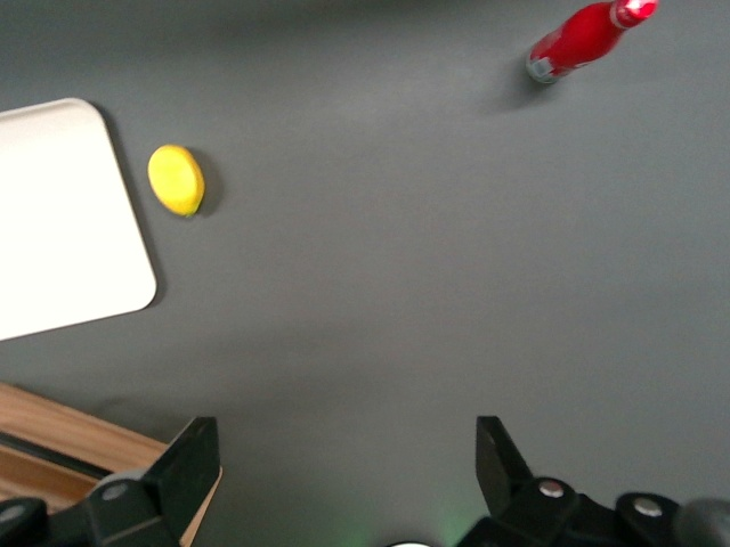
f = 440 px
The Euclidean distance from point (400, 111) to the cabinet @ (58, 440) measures 599 mm.
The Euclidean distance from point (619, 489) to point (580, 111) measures 578 mm.
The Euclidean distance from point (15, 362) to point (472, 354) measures 633 mm.
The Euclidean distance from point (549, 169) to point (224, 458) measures 613 mm.
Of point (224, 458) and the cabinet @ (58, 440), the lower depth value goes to the cabinet @ (58, 440).
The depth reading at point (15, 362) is 596 mm.
